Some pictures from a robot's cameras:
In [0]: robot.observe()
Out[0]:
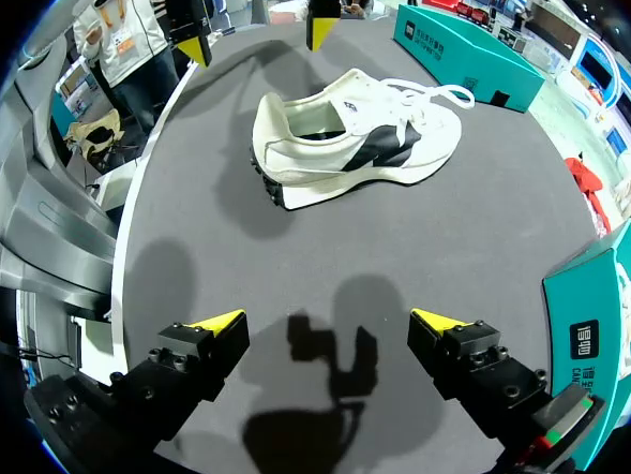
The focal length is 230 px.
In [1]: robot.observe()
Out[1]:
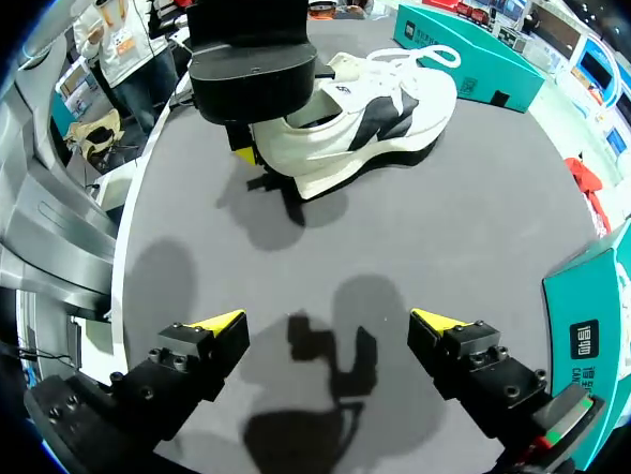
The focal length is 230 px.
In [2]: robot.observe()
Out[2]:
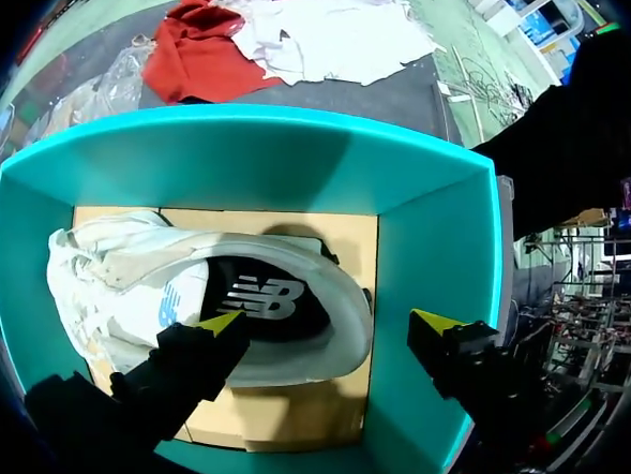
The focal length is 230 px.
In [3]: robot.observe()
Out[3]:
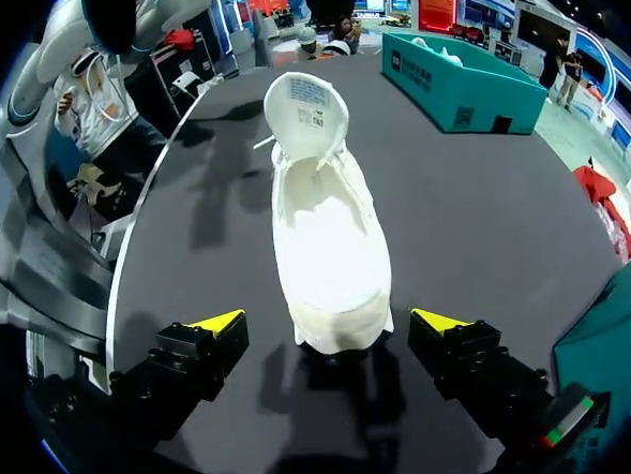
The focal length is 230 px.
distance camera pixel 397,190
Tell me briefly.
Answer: In camera coordinates, pixel 397,190 has a depth of 28.5 cm.
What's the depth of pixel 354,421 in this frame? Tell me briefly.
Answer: Pixel 354,421 has a depth from the camera of 15.8 cm.
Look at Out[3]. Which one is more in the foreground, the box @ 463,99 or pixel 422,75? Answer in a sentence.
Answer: Of the two, the box @ 463,99 and pixel 422,75, the one nearest the camera is the box @ 463,99.
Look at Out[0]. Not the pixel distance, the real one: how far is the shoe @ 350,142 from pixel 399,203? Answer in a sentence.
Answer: A string stretched from the shoe @ 350,142 to pixel 399,203 would measure 10.3 cm.
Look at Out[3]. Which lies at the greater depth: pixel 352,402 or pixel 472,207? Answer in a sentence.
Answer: Comparing how far pixel 352,402 and pixel 472,207 are from the camera, the farther is pixel 472,207.
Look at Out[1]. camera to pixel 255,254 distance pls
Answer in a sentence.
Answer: From where the picture was taken, pixel 255,254 is about 24.8 cm away.
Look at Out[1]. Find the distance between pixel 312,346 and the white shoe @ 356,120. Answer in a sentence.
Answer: The 3D distance between pixel 312,346 and the white shoe @ 356,120 comes to 22.5 cm.
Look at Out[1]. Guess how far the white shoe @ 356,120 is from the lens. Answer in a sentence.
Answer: The range from the camera to the white shoe @ 356,120 is 19.5 cm.
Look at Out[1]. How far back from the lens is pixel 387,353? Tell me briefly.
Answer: The camera sees pixel 387,353 at a depth of 20.0 cm.
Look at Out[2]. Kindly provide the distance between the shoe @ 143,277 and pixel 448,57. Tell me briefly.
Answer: distance from the shoe @ 143,277 to pixel 448,57 is roughly 244.9 cm
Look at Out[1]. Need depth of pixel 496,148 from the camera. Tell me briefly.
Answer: The range from the camera to pixel 496,148 is 29.5 cm.
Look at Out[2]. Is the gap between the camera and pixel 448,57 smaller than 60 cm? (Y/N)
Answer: N
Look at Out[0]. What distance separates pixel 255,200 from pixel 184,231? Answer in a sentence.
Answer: Measured in 3D, the distance from pixel 255,200 to pixel 184,231 is 10.6 cm.
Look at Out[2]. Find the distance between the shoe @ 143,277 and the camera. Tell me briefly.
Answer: The shoe @ 143,277 sits 9.1 cm from the camera.
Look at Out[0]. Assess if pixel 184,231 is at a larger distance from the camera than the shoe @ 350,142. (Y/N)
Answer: Y
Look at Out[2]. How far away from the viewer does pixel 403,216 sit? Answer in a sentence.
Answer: Relative to the camera, pixel 403,216 sits at a depth of 17.0 cm.
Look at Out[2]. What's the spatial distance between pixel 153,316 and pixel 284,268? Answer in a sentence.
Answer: Measured point to point, pixel 153,316 and pixel 284,268 are 7.7 cm apart.
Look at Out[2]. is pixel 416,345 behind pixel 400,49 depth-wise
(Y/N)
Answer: N
